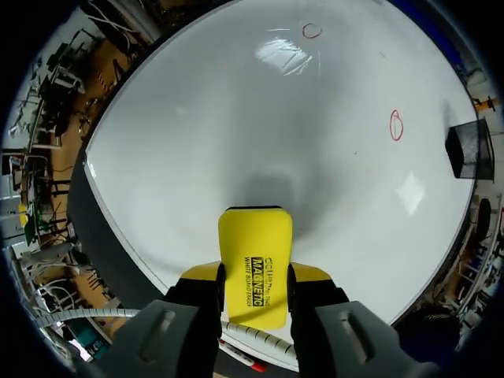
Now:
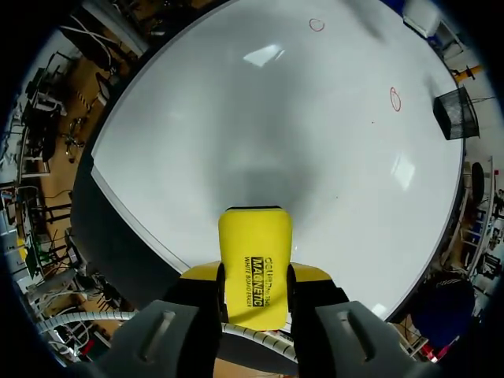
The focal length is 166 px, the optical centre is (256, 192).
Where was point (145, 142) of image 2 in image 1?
[122, 152]
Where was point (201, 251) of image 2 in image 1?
[157, 258]
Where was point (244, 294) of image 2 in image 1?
moved
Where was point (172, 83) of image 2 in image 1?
[149, 96]
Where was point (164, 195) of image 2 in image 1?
[132, 203]
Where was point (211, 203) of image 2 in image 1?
[165, 219]
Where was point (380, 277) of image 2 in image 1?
hidden
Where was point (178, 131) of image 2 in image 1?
[146, 147]
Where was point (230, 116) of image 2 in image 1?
[188, 137]
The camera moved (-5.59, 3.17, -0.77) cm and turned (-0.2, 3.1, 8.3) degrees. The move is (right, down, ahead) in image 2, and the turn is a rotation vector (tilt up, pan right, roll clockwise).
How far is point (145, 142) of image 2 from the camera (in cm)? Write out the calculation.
Match in image 1: (122, 152)
Lens distortion: too large to triangulate
Depth ≈ 15.5 cm
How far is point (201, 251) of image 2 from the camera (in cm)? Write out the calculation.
Match in image 1: (157, 258)
Lens distortion: too large to triangulate
Depth ≈ 16.3 cm
